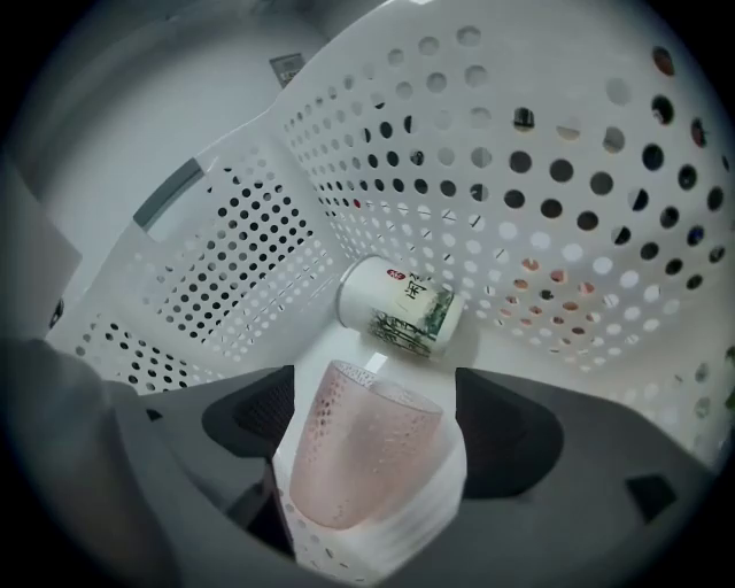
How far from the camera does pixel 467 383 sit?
6.9 centimetres

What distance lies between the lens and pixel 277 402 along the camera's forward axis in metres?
0.065

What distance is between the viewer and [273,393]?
0.205 feet
